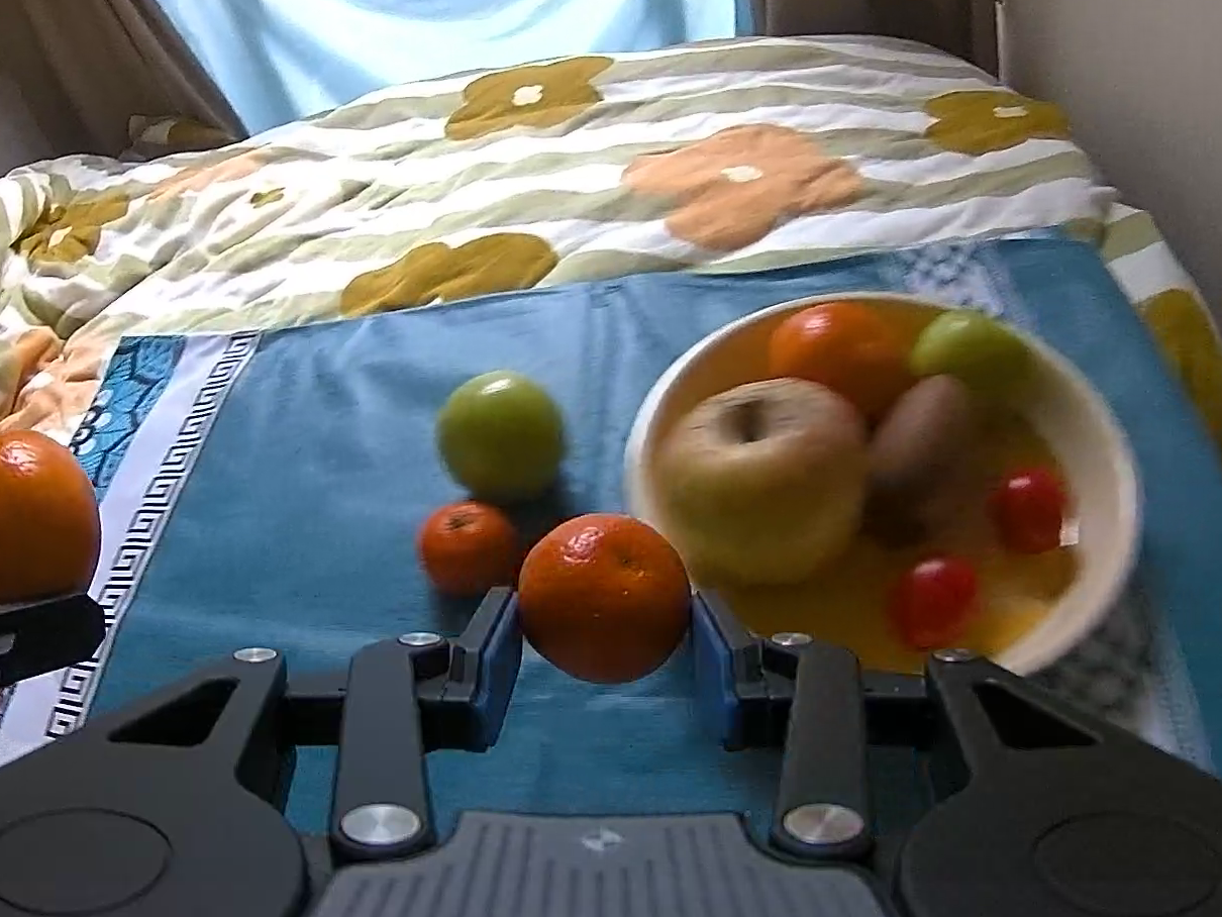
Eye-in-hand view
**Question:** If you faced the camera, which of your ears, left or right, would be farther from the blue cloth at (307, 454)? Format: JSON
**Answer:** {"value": "left"}

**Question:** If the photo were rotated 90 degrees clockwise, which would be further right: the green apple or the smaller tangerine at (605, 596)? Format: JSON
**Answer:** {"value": "the green apple"}

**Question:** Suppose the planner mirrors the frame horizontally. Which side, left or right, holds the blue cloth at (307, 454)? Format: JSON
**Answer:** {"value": "right"}

